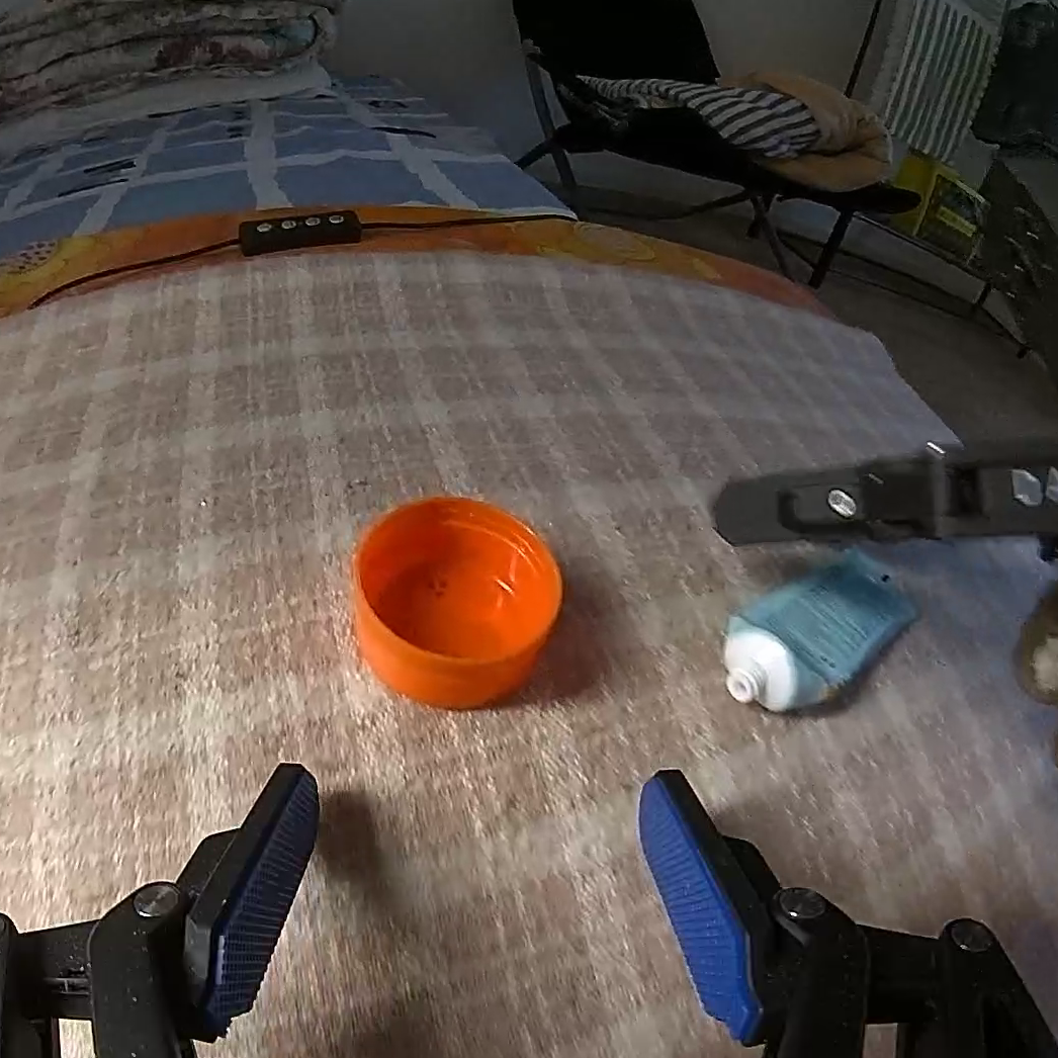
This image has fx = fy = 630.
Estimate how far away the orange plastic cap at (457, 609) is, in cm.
15.1
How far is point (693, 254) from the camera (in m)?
0.410
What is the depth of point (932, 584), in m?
0.209
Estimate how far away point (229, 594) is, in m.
0.151
